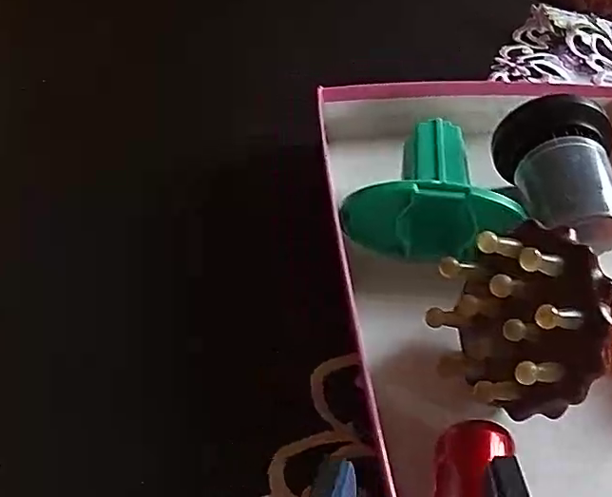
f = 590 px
Query: Depth estimate for the dark table at (x=51, y=177), please. Answer in mm.
Result: 303 mm, roughly.
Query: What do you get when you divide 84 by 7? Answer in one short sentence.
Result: Dividing 84 by 7 gives 12.
Query: Estimate the distance between the camera and the point at (x=510, y=347). Answer in mm.
Result: Roughly 163 mm from the viewpoint.
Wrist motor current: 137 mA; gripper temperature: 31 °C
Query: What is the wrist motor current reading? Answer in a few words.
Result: 137 mA
Query: how far between the point at (x=424, y=272) and the dark table at (x=51, y=177)
Answer in mm.
Result: It comes to 209 mm.
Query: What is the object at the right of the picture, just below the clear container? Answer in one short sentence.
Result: It is a brown scalloped object covered in pale, round-tipped pegs, like a massager.
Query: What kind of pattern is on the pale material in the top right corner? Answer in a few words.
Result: Looping, lace-like swirls
Query: dist the black-and-grey cup at (x=564, y=167) to the brown peg massager at (x=536, y=319), in mm?
Result: About 95 mm apart.
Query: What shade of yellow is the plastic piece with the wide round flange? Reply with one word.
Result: Green
